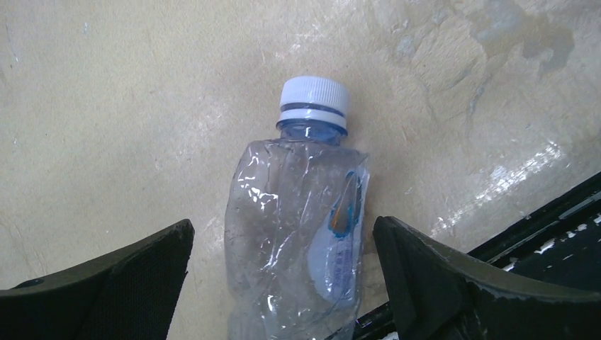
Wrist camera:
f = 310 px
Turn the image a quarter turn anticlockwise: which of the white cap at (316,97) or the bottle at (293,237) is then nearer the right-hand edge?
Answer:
The bottle
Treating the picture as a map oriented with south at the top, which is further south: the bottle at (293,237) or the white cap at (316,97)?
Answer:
The white cap
